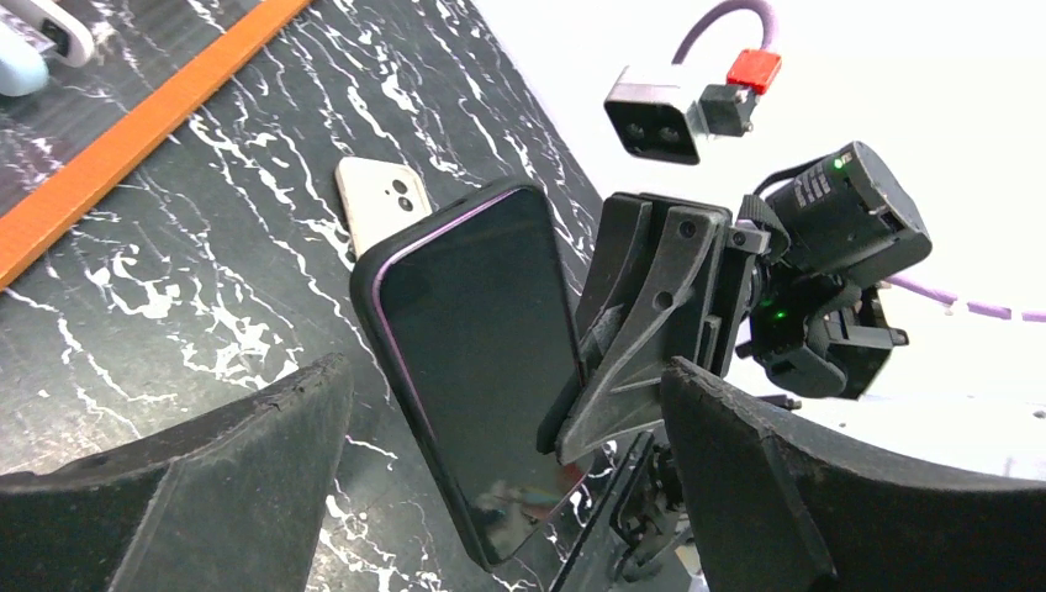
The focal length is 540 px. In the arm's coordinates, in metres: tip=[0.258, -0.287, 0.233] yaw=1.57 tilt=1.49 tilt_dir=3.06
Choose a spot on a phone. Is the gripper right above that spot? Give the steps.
Phone: at (475, 358)
Going straight down, the gripper lands at: (443, 394)
Offset right in the image ≈ 0.007 m
Offset up in the image ≈ 0.013 m
Image right, in the arm's axes = (cos(yaw), sin(yaw)) = (cos(1.57), sin(1.57)) = (0.001, 1.000)
Image up, in the arm's axes = (-sin(yaw), cos(yaw)) = (-1.000, 0.001)
Move = offset right · image right + offset up · image up = 0.007 · (0.001, 1.000) + 0.013 · (-1.000, 0.001) = (-0.013, 0.007) m
New position = tip + move = (0.258, -0.287) + (-0.013, 0.007) = (0.245, -0.280) m
Distance to move = √((-0.013)² + 0.007²) = 0.015 m
Lined up (within 0.02 m)? 0.015 < 0.02, so yes
